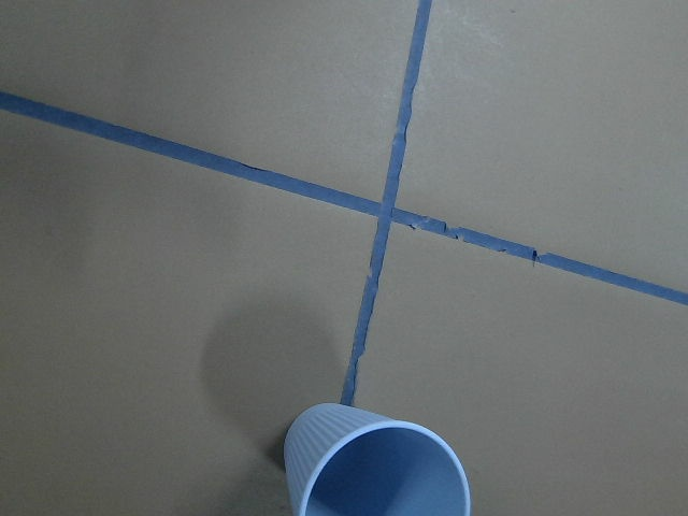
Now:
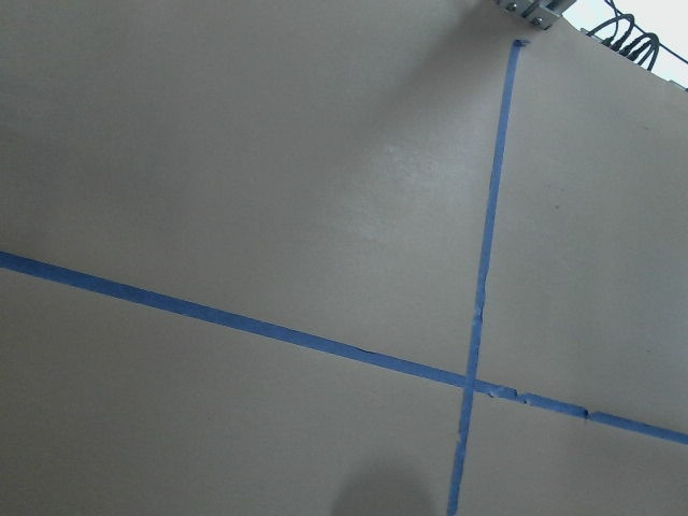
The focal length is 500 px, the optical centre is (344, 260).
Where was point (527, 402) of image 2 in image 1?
[459, 237]
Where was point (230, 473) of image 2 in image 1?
[79, 294]
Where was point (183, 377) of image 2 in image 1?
[16, 184]
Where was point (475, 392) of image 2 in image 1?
[393, 223]
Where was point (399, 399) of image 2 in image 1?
[294, 224]
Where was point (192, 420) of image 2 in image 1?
[30, 233]
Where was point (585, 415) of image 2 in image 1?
[533, 257]
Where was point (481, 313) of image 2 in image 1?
[404, 132]
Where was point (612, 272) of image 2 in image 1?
[581, 94]
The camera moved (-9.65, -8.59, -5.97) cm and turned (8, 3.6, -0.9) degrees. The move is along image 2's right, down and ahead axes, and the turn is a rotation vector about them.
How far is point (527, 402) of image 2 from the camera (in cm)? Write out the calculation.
Same point in image 1: (459, 237)
Lens distortion: small
Corrected for the turn = (459, 237) rotated by (-8, -3.6, 0.9) degrees = (426, 308)
Shift in x = 426 - 527 = -101 px
Pixels from centre = 426 - 344 = 82 px
Depth = (focal length · move right - pixels from centre · move ahead) / shift = (500 · (-9.65) - 82 · (-5.97)) / (-101) = (-4825 - (-489.54)) / (-101) = -4335.46 / (-101) = 42.9 cm
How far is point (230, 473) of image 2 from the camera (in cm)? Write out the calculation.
Same point in image 1: (79, 294)
Lens distortion: small
Corrected for the turn = (79, 294) rotated by (-8, -3.6, 0.9) degrees = (30, 363)
Shift in x = 30 - 230 = -200 px
Pixels from centre = 30 - 344 = -314 px
Depth = (focal length · move right - pixels from centre · move ahead) / shift = (500 · (-9.65) - (-314) · (-5.97)) / (-200) = (-4825 - 1874.58) / (-200) = -6699.58 / (-200) = 33.5 cm
